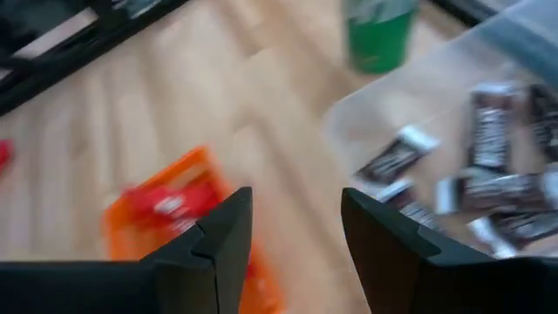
Operator: Relative to my gripper, is the green can on the left or the right?
a. right
b. left
Robot: a. right
